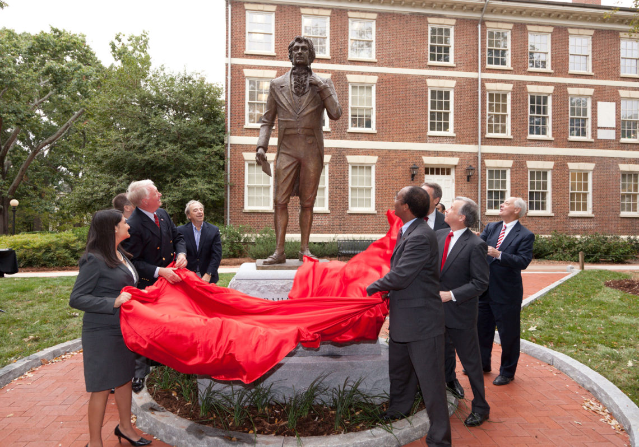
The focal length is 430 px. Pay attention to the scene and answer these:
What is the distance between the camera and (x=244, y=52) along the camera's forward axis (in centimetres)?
1998

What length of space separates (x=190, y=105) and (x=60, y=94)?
1162cm

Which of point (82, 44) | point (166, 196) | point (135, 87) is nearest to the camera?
point (166, 196)

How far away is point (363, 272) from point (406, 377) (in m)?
1.08

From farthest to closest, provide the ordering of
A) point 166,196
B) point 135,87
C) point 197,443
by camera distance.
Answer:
point 135,87 > point 166,196 > point 197,443

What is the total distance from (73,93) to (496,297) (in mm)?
28861

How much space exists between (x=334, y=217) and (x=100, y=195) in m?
10.8

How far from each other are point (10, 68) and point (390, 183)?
2001cm

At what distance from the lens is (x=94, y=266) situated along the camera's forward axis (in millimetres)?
3447

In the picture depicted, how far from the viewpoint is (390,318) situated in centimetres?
380

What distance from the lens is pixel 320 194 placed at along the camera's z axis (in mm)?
20438

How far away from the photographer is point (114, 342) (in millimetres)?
3492

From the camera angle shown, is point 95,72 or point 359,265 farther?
point 95,72

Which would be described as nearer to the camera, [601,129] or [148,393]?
[148,393]

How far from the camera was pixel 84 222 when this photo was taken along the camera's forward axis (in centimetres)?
3647

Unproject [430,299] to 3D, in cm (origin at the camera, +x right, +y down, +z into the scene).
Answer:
(94, 64, 365)

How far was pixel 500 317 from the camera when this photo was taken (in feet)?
17.7

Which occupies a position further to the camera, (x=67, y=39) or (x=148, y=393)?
(x=67, y=39)

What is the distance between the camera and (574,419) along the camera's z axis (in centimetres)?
445

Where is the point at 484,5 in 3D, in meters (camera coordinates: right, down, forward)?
(8.17, -10.81, 21.39)

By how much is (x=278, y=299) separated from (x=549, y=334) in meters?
5.24

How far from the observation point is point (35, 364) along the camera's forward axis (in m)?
6.00

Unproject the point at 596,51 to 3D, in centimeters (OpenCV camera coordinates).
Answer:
(1477, -920, 2300)
